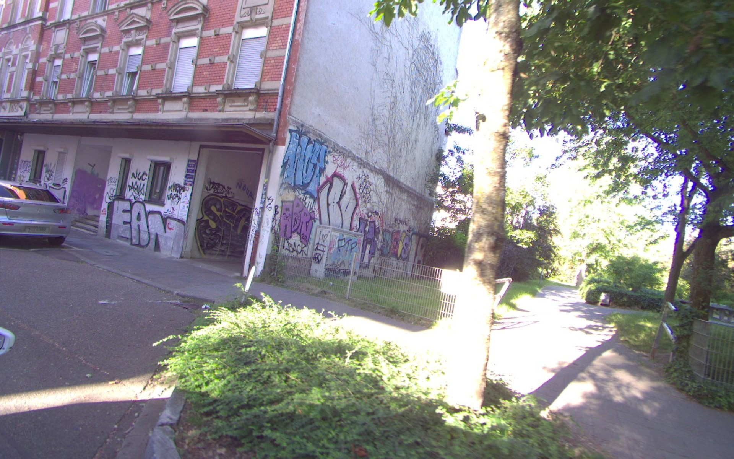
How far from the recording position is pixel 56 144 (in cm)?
1546

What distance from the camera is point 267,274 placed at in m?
9.66

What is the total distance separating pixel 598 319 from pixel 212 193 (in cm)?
1508

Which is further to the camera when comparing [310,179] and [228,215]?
[228,215]

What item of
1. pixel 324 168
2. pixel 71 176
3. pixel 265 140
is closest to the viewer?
pixel 265 140

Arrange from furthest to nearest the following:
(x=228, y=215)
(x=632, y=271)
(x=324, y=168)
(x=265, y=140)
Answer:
(x=632, y=271) → (x=228, y=215) → (x=324, y=168) → (x=265, y=140)

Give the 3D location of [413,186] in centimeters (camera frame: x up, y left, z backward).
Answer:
(237, -207, -1744)

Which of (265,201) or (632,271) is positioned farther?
(632,271)

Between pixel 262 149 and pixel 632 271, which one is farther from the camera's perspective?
pixel 632 271

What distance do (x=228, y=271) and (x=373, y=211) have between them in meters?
5.92

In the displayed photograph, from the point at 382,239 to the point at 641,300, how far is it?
1588 centimetres

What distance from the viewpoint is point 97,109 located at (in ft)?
46.6

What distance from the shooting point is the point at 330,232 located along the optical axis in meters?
11.1

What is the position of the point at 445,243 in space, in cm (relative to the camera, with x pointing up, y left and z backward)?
(-19, -397, -1948)

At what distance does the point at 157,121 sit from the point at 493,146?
12.3 meters

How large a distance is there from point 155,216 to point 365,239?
6.92 metres

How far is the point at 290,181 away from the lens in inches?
394

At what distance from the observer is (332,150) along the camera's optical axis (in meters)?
11.4

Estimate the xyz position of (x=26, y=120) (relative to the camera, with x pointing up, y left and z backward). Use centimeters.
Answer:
(503, 1501, -1658)

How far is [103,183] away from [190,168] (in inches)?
270

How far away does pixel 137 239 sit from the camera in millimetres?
12262

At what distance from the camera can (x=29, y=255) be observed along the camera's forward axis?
871 centimetres

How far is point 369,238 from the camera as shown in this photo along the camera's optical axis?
14319 mm
